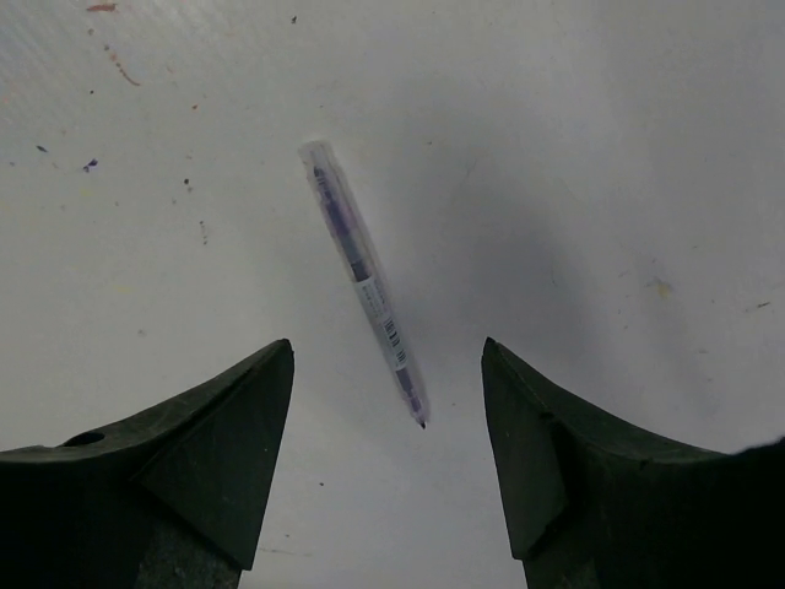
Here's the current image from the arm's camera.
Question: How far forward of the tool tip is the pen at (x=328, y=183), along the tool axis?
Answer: roughly 0.059 m

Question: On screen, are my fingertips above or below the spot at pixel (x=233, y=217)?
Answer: below

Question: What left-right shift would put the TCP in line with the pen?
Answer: left by 0.022 m

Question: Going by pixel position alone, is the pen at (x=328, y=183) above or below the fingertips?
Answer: above

